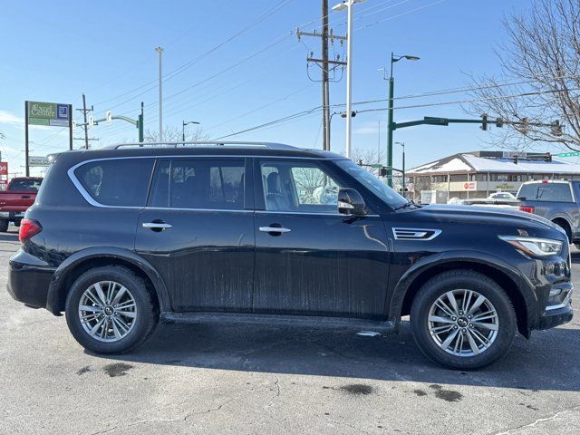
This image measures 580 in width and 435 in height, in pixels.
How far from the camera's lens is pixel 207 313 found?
186 inches

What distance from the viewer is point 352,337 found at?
17.8 ft

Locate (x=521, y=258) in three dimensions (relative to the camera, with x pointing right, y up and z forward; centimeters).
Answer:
(190, -34, 426)

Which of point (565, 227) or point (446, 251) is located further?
point (565, 227)

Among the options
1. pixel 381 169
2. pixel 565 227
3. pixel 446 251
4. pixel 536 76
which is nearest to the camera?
pixel 446 251

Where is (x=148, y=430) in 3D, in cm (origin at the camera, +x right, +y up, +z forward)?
(-93, -140, 339)

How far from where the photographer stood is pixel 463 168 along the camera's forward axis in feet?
239

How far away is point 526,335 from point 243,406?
2.49 metres

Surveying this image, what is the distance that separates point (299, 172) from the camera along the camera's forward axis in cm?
482

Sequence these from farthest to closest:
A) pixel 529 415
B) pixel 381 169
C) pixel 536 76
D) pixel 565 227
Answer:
pixel 381 169
pixel 536 76
pixel 565 227
pixel 529 415

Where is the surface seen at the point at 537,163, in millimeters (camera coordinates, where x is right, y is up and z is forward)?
(37490, 8156, 78312)

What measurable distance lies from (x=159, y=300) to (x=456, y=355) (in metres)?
2.68

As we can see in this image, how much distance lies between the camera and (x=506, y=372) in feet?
14.6

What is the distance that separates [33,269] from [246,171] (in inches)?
87.5

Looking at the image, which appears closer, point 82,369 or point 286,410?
point 286,410

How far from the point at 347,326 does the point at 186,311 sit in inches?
58.3

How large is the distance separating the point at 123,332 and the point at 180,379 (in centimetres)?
89

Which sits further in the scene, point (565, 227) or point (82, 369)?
point (565, 227)

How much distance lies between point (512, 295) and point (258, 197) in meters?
2.38

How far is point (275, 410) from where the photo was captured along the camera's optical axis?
3689mm

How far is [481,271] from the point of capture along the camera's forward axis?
442 centimetres

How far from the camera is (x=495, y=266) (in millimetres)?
4266

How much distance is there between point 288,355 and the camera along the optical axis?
4867 millimetres
